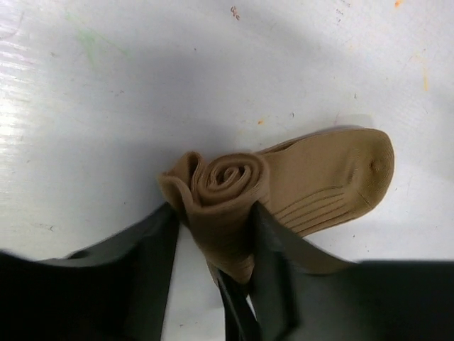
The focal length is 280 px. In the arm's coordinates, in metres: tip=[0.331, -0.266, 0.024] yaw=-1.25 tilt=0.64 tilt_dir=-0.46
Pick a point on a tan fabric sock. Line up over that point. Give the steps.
Tan fabric sock: pixel (317, 181)
Where the gripper would land: (214, 205)
Error right in the picture ≈ 0.078 m
Error up in the picture ≈ -0.005 m, after correcting for the viewing angle (in raw pixels, the point is above the landing spot)
Picture right, in the arm's axes = (cos(yaw), sin(yaw)) = (cos(-1.25), sin(-1.25)) = (0.315, -0.949)
Picture up, in the arm's axes = (-sin(yaw), cos(yaw)) = (0.949, 0.315)
Move = error right * picture right + error up * picture up = 0.078 * (0.315, -0.949) + (-0.005) * (0.949, 0.315) = (0.020, -0.076) m
New position = tip + move = (0.331, -0.266) + (0.020, -0.076) = (0.351, -0.342) m
Length of the move = sqrt(0.020^2 + (-0.076)^2) = 0.079 m
Already lined up (within 0.02 m)? 0.079 >= 0.02, so no
